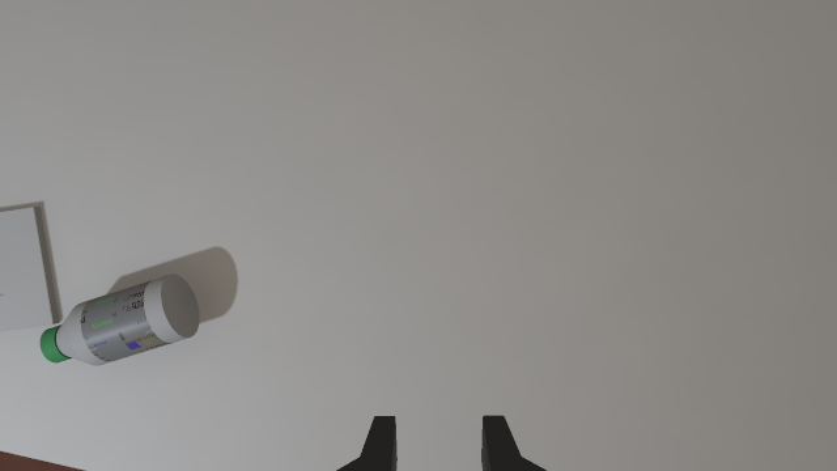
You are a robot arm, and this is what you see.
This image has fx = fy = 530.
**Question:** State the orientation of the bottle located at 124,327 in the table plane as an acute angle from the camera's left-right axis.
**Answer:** 17 degrees.

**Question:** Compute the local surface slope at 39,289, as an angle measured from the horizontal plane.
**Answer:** 1 degree.

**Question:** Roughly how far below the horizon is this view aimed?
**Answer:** 86 degrees.

